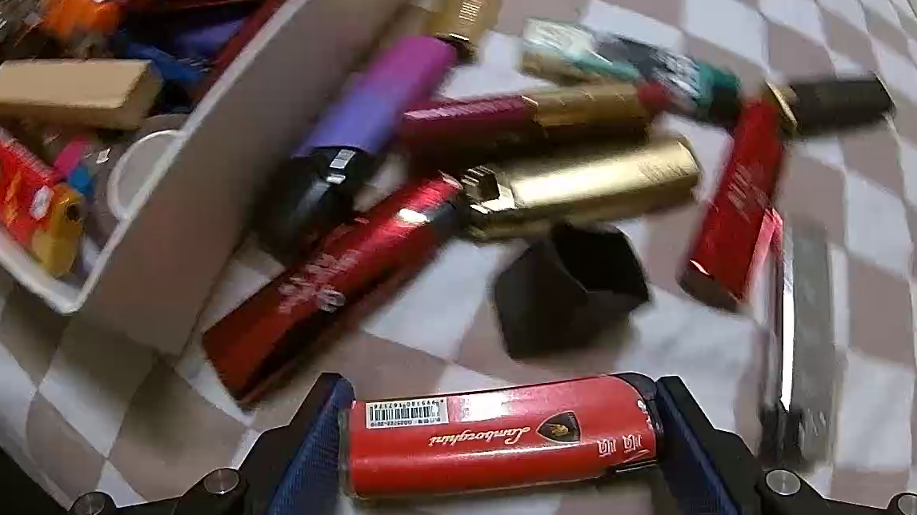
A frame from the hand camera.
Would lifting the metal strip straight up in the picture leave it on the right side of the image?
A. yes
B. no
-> A
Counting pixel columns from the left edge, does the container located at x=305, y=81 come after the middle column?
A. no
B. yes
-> A
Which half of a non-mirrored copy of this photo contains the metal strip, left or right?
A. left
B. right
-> B
